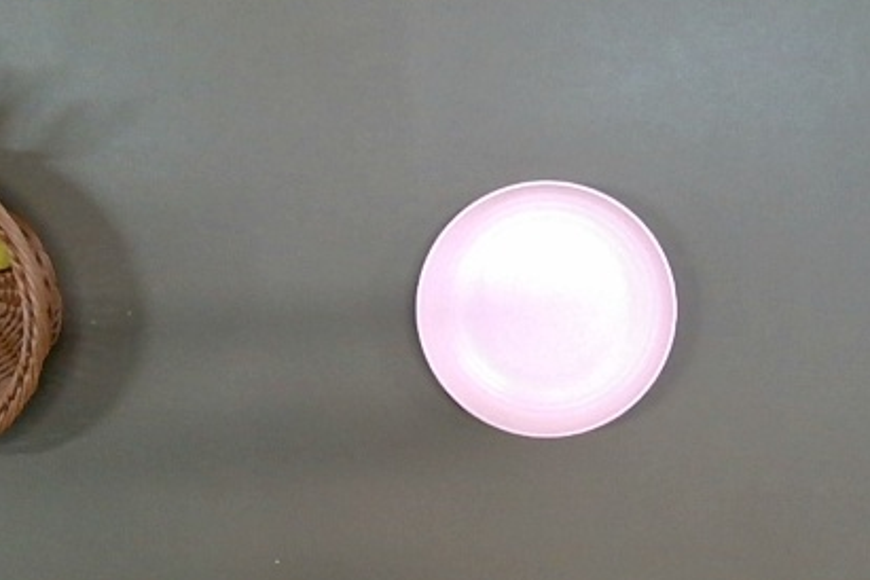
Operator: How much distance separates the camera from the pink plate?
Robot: 63.2 centimeters.
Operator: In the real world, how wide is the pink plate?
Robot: 19.7 centimeters.
